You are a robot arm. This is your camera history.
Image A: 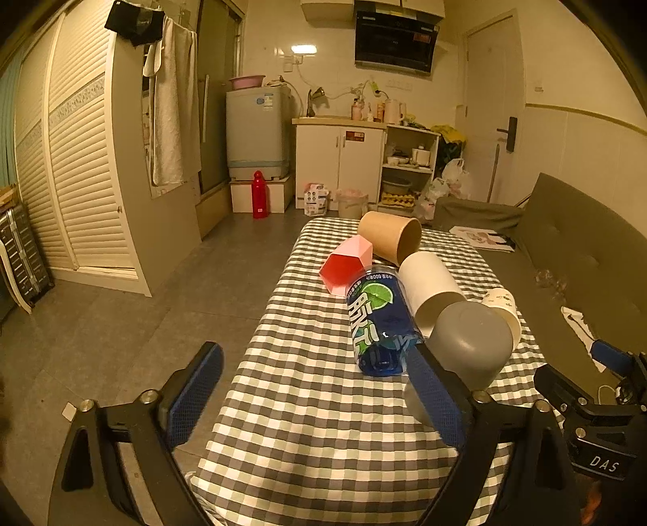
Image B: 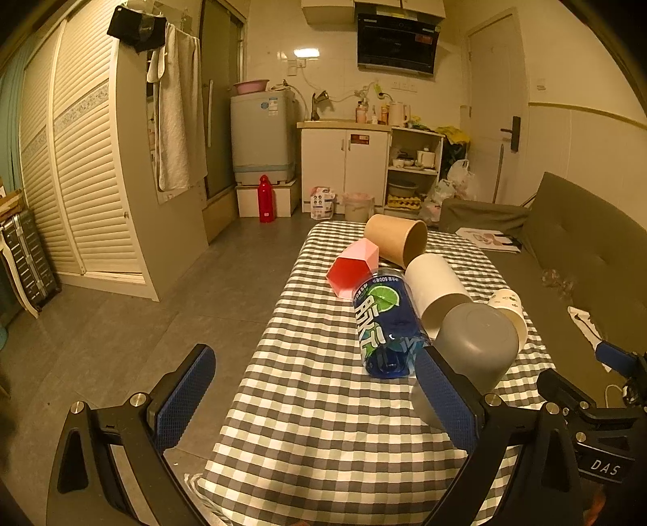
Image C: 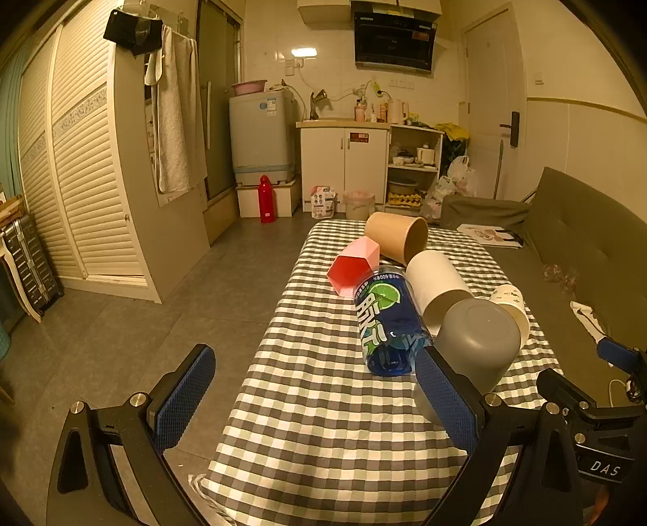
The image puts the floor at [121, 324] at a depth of 38.3 in.
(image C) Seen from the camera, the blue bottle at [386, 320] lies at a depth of 8.4 in.
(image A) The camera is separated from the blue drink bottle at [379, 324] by 8.3 in.
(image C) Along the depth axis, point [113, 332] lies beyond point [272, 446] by 29.5 in.
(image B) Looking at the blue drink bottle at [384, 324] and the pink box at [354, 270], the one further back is the pink box.
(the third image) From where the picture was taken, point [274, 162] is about 72.1 in away.
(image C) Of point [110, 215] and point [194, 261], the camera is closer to point [110, 215].
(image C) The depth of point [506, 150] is 47.1 in.
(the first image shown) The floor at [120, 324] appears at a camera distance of 35.8 in.
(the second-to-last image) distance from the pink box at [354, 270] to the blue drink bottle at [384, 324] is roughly 4.5 in
